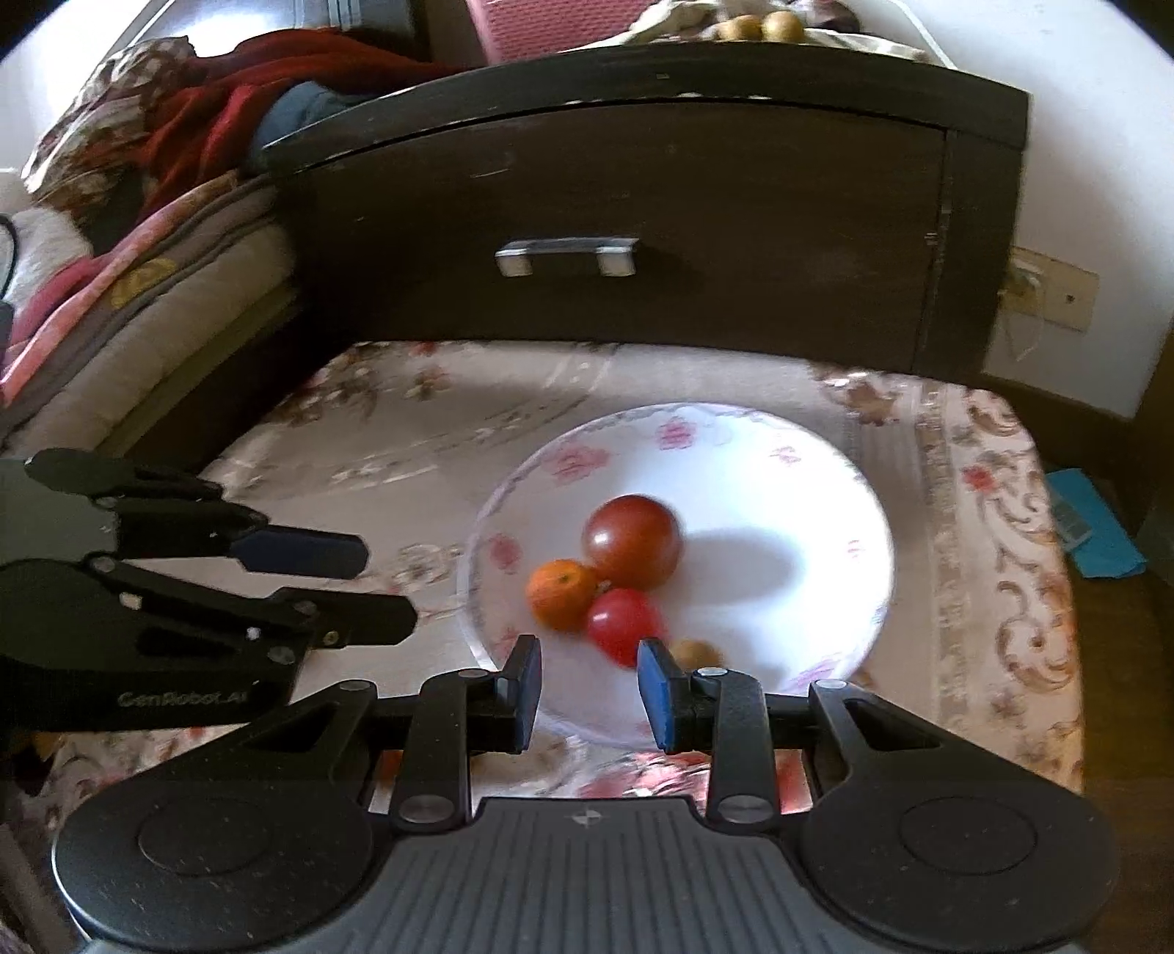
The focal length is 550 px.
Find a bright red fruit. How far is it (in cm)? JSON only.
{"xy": [625, 625], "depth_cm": 20.7}
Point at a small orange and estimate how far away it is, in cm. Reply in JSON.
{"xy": [563, 592], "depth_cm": 22.3}
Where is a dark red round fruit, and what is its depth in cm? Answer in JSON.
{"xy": [632, 540], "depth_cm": 22.2}
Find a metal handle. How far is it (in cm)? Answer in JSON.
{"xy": [566, 254], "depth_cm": 31.7}
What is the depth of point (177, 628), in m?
0.101
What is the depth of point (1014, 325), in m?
0.529
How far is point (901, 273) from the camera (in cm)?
25.6
